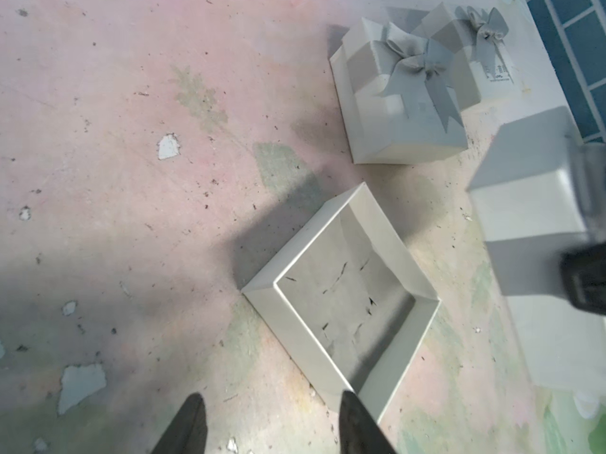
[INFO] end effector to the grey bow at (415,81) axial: 13.4 cm
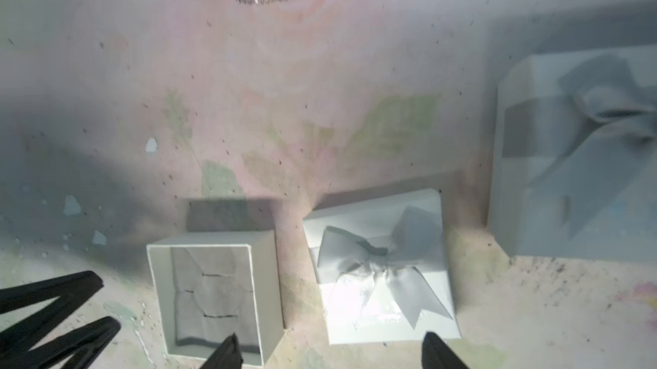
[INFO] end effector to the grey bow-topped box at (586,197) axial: 3.0 cm
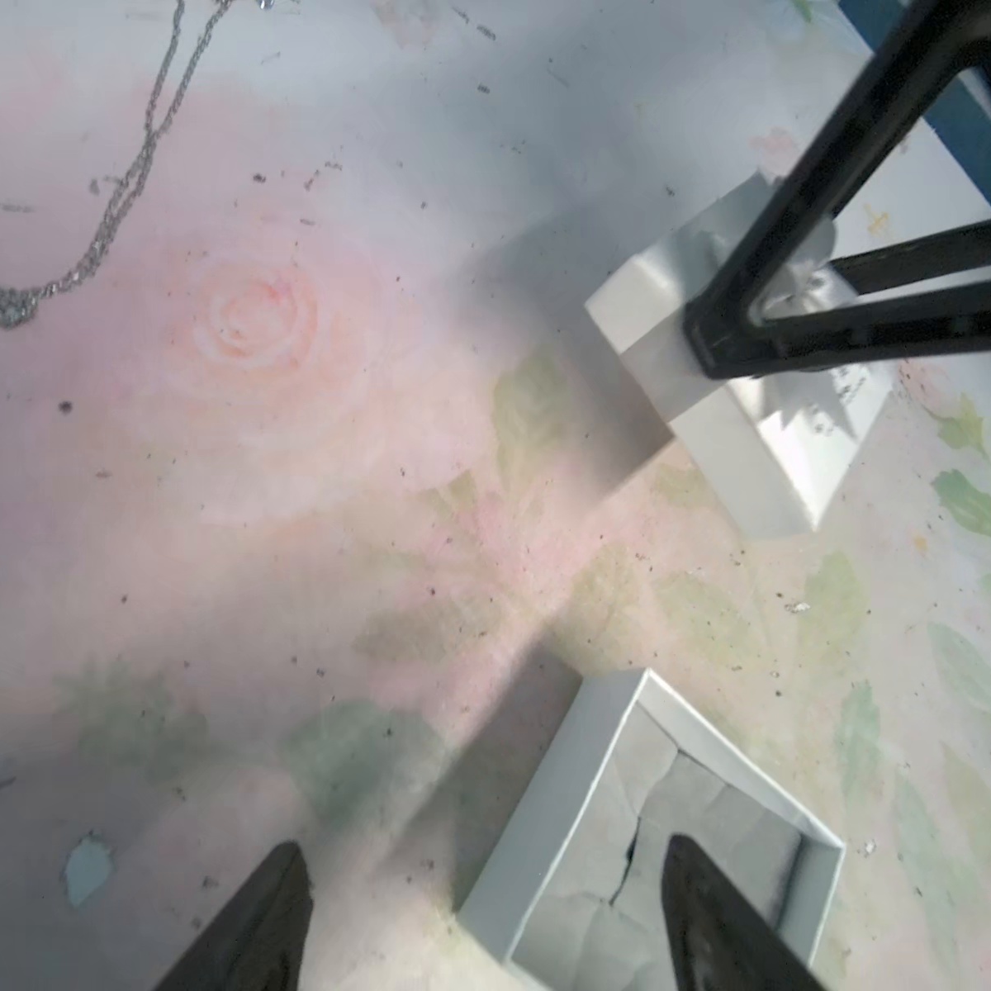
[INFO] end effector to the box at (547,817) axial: 3.1 cm
